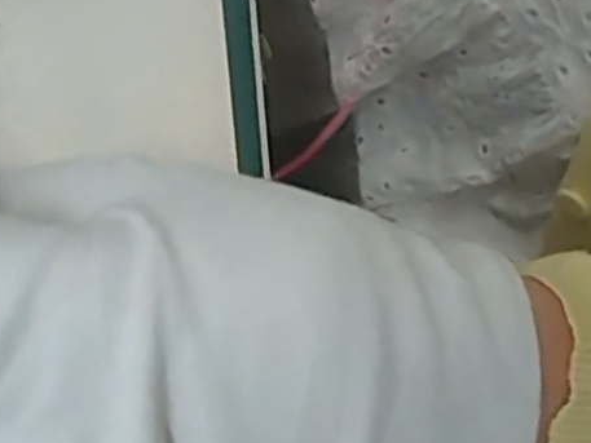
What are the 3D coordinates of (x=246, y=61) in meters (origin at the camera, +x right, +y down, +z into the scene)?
(-0.013, -0.043, 0.244)

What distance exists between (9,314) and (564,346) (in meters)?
0.116

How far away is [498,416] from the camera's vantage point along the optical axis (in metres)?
0.193

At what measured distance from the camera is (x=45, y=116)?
0.235 metres

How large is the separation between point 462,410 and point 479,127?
0.168 metres

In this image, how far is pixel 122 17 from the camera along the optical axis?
9.71 inches

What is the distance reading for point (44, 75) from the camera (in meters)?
0.238

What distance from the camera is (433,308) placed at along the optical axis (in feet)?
0.611

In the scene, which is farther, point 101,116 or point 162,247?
point 101,116

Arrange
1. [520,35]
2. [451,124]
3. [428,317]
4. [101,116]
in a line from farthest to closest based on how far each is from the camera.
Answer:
[451,124]
[520,35]
[101,116]
[428,317]

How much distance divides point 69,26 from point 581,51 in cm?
14.6

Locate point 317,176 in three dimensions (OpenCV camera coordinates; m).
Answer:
(0.009, -0.020, 0.397)

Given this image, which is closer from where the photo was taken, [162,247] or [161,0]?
[162,247]

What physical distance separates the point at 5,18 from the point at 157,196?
8.7 cm

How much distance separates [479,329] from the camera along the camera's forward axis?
0.189m

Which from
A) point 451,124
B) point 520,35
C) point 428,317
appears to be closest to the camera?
point 428,317

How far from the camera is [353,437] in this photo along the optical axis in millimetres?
183

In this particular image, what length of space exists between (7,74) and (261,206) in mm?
91

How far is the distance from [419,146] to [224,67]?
14.5 cm

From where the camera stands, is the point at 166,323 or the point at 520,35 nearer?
the point at 166,323

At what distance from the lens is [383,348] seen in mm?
179

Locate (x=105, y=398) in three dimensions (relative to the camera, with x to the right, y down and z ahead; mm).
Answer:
(-35, 32, 162)

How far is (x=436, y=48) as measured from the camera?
0.321 metres
